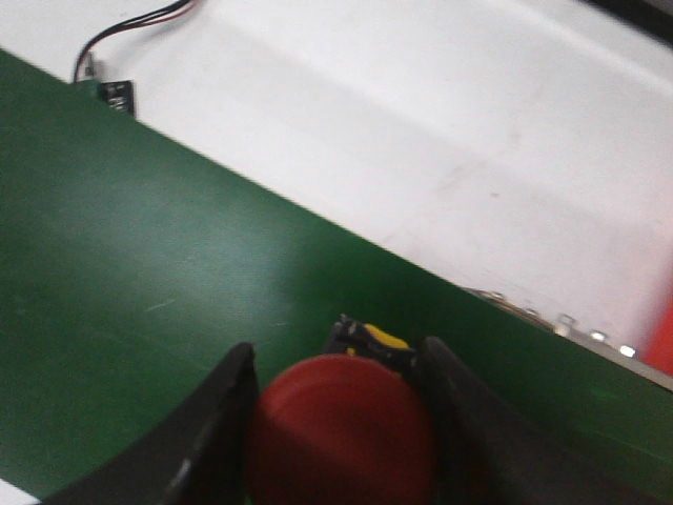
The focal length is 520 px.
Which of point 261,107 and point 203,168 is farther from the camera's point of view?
point 261,107

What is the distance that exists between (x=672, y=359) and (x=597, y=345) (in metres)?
0.07

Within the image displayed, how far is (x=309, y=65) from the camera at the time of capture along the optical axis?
0.28 meters

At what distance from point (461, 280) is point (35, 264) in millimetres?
200

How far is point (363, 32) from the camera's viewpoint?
0.29 m

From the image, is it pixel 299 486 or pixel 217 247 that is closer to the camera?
pixel 299 486

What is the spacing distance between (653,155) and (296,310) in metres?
0.21

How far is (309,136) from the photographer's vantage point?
281mm

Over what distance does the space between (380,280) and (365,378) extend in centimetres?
11.5

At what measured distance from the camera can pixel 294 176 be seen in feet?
0.92

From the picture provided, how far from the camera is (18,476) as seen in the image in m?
0.20

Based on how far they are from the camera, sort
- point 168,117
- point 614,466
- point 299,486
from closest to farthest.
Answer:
point 299,486
point 614,466
point 168,117

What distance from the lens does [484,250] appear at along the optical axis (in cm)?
27.8

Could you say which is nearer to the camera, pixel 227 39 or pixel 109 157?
pixel 109 157

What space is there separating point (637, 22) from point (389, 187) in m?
0.16

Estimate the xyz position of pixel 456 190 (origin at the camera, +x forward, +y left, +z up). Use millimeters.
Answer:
(280, -67, 27)

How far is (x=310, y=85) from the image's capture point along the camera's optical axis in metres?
0.28

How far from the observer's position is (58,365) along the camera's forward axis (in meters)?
0.21

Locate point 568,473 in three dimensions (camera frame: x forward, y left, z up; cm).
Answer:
(6.6, -3.0, -2.9)

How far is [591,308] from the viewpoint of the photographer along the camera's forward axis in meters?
0.28

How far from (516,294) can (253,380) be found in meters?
0.21

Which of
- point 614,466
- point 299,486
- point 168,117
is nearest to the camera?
point 299,486

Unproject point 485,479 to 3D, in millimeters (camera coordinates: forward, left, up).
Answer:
(68, -20, -31)
